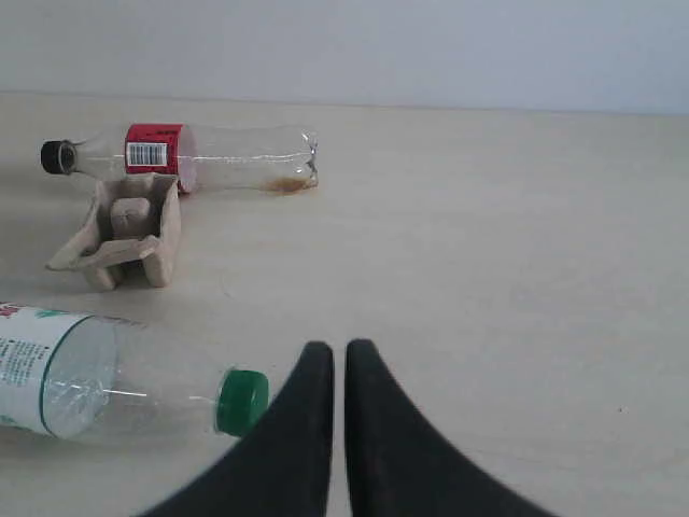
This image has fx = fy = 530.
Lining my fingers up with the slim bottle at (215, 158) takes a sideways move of 11.3 cm to the left.
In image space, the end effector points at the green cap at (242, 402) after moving down.
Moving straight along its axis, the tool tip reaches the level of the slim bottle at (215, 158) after 38.6 cm.
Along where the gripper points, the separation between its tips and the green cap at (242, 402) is 11.9 cm.
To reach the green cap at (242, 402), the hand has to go left.
